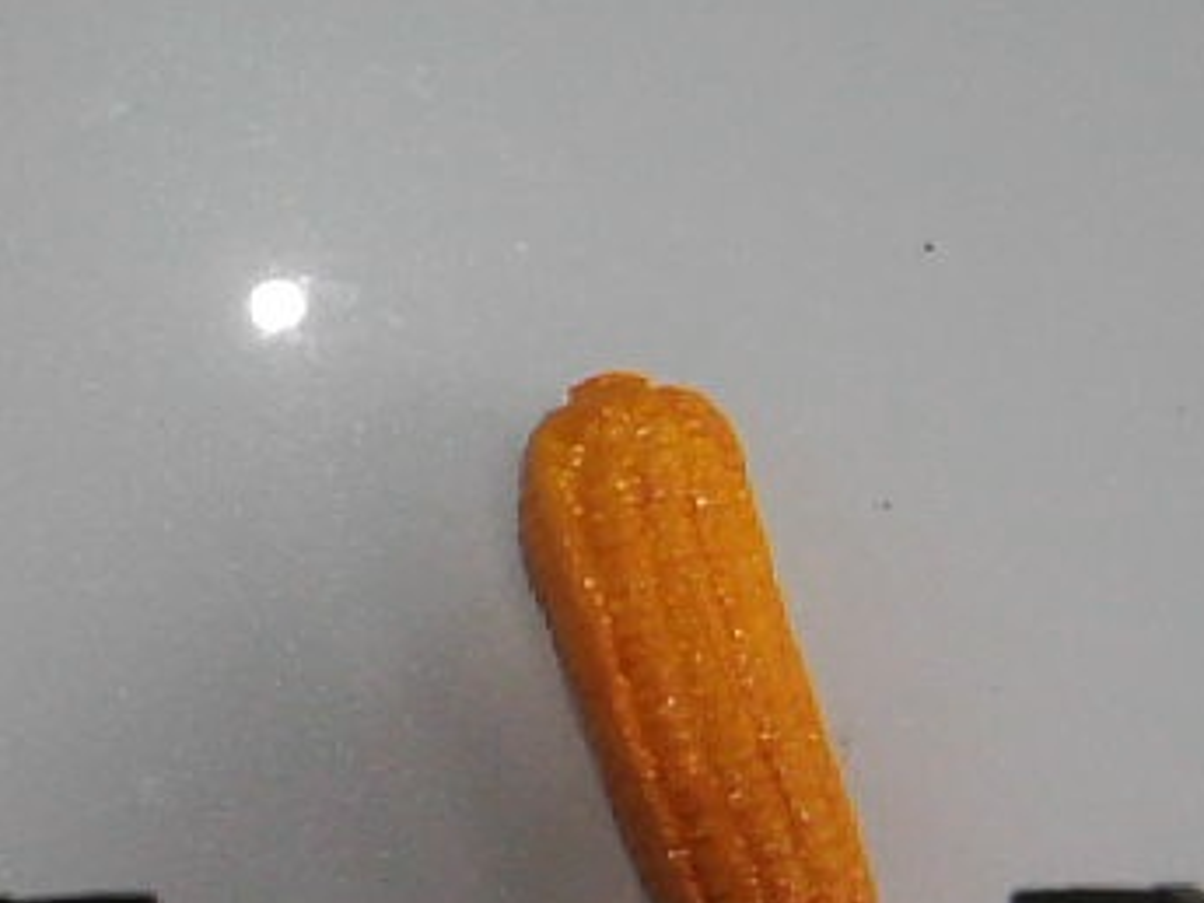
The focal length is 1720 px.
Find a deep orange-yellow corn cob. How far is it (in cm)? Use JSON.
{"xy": [645, 547], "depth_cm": 31.5}
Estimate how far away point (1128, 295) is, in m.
0.379
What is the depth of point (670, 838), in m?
0.303
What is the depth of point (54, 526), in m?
0.366
